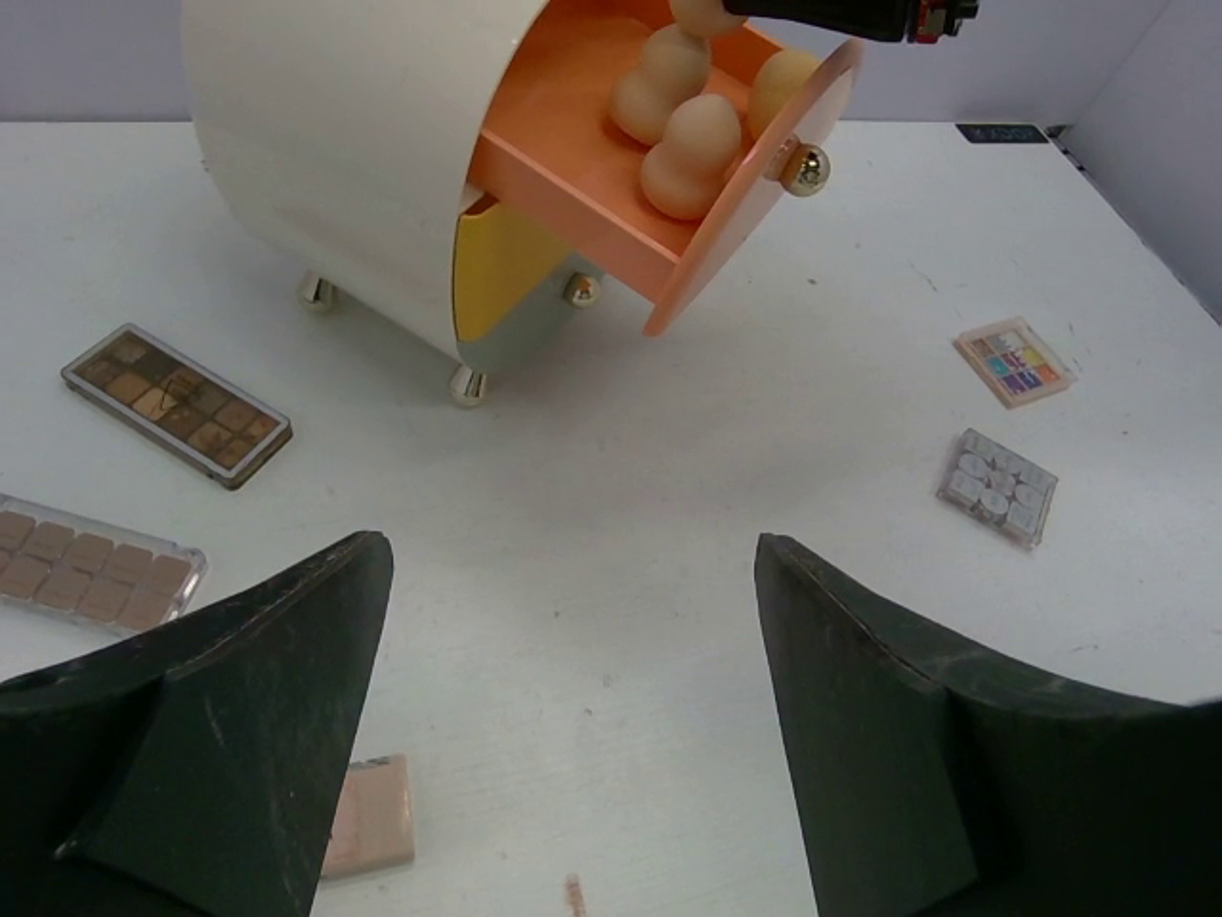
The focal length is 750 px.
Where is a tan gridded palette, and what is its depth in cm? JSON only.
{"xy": [73, 568], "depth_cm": 37.5}
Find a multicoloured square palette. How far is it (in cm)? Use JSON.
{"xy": [1007, 354], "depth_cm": 59.7}
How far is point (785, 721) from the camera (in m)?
0.13
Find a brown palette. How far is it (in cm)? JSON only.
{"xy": [197, 415], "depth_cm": 43.6}
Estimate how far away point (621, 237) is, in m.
0.30
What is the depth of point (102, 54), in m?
0.53
